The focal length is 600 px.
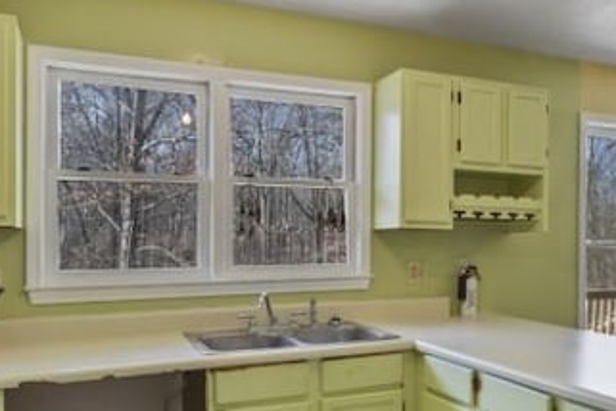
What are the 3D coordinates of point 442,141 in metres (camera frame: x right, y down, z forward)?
(0.66, -0.31, 2.97)

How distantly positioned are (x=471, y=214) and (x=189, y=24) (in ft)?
5.29

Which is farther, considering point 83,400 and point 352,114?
point 352,114

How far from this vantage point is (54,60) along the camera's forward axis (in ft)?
8.70

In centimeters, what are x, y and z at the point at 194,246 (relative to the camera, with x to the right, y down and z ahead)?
(-53, 20, 288)

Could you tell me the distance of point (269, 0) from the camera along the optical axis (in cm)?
293

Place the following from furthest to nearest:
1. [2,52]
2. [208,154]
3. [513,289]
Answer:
[513,289] → [208,154] → [2,52]

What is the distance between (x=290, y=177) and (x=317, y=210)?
8.5 inches

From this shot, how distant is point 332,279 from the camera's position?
3035 millimetres

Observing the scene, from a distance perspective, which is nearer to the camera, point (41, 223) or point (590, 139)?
point (41, 223)

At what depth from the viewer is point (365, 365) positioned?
2.38m

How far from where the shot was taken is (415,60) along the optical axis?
330 centimetres

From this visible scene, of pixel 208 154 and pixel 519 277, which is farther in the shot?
pixel 519 277

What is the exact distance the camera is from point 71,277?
104 inches

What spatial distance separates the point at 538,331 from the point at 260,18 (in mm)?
1959

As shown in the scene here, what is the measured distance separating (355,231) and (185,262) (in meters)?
0.87

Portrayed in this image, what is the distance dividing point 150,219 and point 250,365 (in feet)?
3.17

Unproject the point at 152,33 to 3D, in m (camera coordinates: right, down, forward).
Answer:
(-0.68, -0.75, 2.82)

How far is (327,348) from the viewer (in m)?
2.31

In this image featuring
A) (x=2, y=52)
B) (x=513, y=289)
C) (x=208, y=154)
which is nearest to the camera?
(x=2, y=52)

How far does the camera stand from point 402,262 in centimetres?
319

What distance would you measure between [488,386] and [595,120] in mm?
2340

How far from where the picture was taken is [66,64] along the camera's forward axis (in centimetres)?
268
